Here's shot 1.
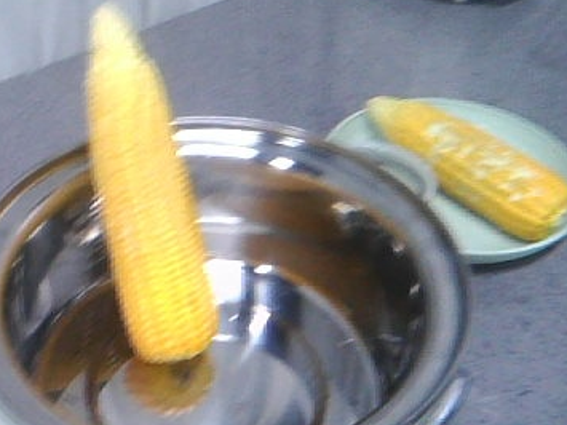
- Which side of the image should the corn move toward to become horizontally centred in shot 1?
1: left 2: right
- 1
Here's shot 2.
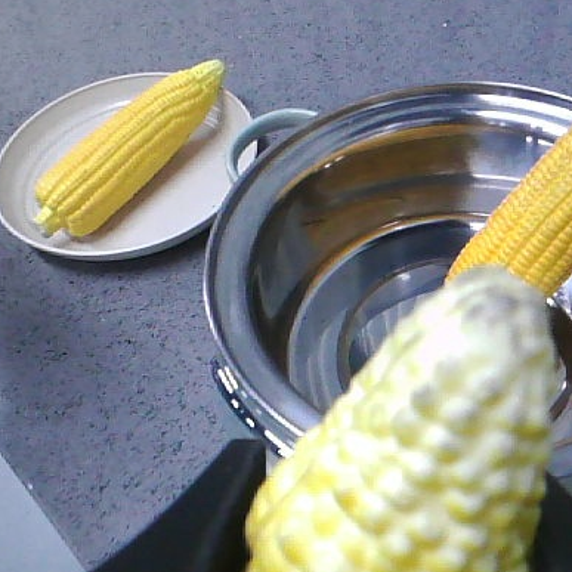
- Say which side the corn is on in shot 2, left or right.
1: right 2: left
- 2
